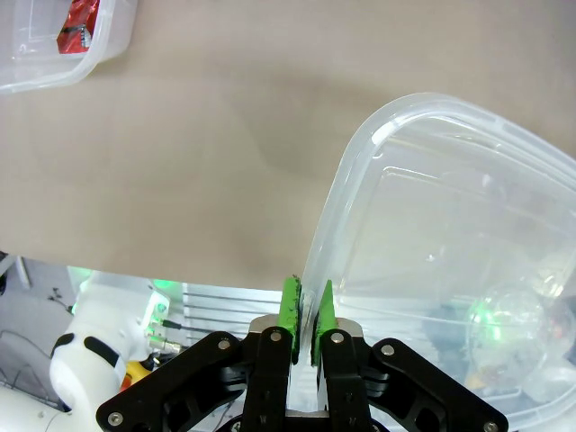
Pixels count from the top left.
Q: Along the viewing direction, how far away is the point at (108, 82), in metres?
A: 0.273 m
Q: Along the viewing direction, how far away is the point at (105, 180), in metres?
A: 0.321 m
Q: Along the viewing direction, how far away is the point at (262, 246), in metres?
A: 0.368 m
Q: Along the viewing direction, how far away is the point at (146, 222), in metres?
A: 0.348 m
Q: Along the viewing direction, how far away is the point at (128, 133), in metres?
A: 0.300 m
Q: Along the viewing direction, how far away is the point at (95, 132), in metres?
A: 0.296 m
